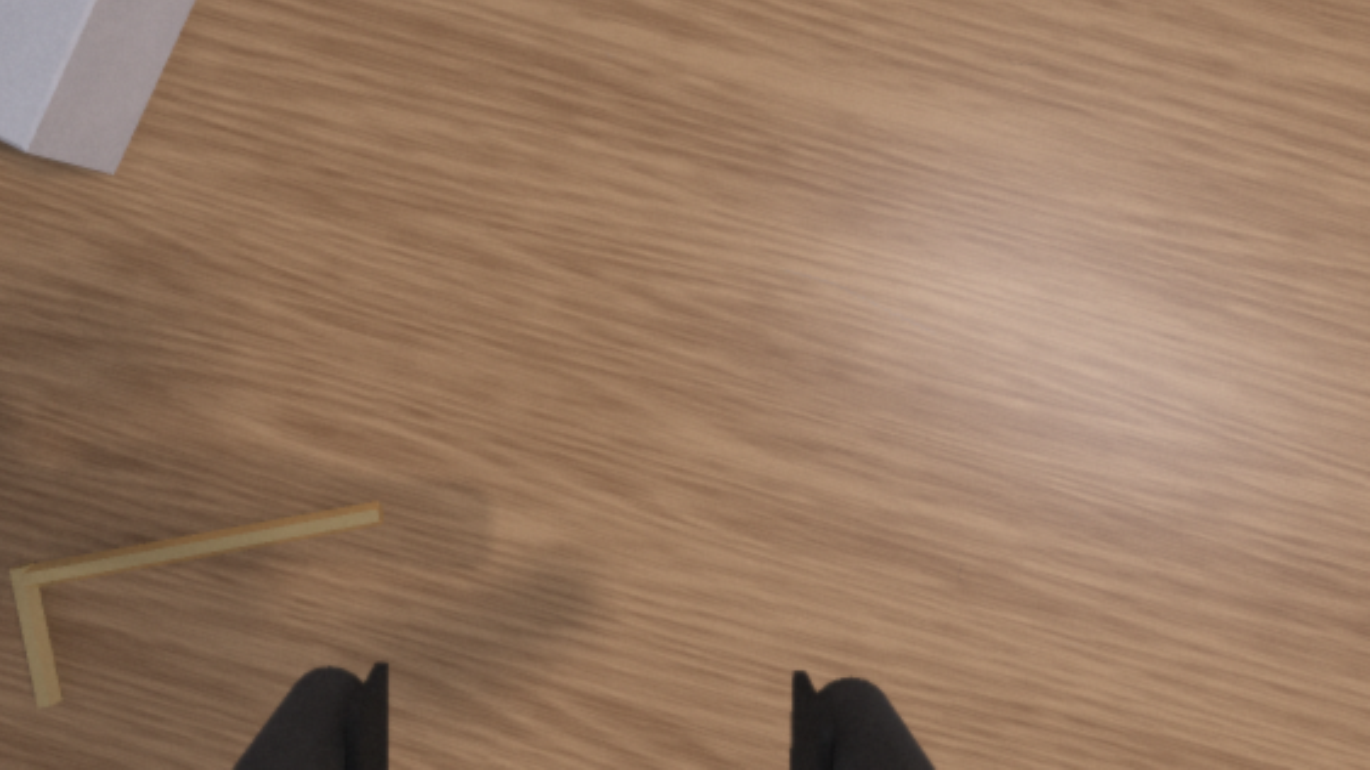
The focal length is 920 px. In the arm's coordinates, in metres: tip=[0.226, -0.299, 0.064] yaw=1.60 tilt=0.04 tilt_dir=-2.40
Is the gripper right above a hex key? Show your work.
Hex key: at (149, 557)
Where the gripper would land: (603, 553)
Error right in the image ~ -0.099 m
Error up in the image ~ -0.002 m
Image right, in the arm's axes = (cos(yaw), sin(yaw)) = (cos(1.60), sin(1.60)) = (-0.029, 1.000)
Image up, in the arm's axes = (-sin(yaw), cos(yaw)) = (-1.000, -0.029)
Move = error right * image right + error up * image up = -0.099 * (-0.029, 1.000) + (-0.002) * (-1.000, -0.029) = (0.005, -0.099) m
New position = tip + move = (0.226, -0.299) + (0.005, -0.099) = (0.231, -0.398) m
Distance to move = sqrt(0.005**2 + (-0.099)**2) = 0.099 m
Lined up (within 0.02 m)? 0.099 >= 0.02, so no
